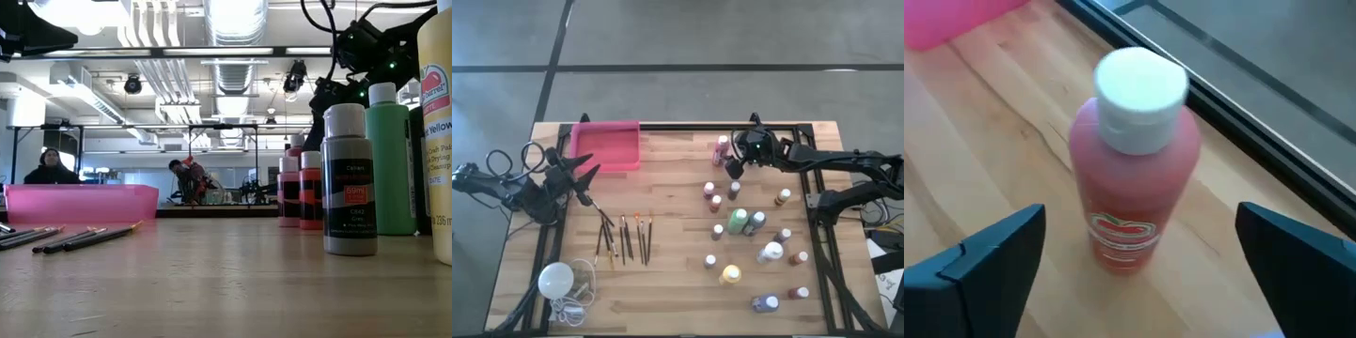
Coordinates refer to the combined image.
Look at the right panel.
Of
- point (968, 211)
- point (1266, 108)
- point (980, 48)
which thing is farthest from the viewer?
point (1266, 108)

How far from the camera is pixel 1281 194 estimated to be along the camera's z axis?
25.5 cm

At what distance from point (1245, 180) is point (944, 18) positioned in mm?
337

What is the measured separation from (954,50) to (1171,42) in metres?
1.49

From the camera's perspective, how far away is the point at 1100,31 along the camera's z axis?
1.116 ft

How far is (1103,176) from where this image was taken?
10.3cm

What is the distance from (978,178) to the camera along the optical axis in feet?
0.81

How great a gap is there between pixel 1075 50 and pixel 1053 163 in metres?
0.14

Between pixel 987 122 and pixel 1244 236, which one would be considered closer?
pixel 1244 236

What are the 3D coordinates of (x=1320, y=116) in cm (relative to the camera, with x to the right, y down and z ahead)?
(87.3, -24.0, 142.1)

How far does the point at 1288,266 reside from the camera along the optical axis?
82 mm

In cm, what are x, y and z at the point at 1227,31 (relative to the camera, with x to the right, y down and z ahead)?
(54.1, -76.8, 170.8)

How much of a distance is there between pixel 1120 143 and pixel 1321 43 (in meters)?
2.02

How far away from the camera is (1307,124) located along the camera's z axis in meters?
1.40

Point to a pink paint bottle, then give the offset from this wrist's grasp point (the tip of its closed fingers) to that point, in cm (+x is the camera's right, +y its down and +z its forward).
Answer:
(1135,161), offset (-0.5, -2.0, -1.0)

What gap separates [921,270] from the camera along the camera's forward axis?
0.198 ft

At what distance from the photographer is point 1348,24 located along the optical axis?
178.4 cm

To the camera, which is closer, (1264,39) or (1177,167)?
(1177,167)
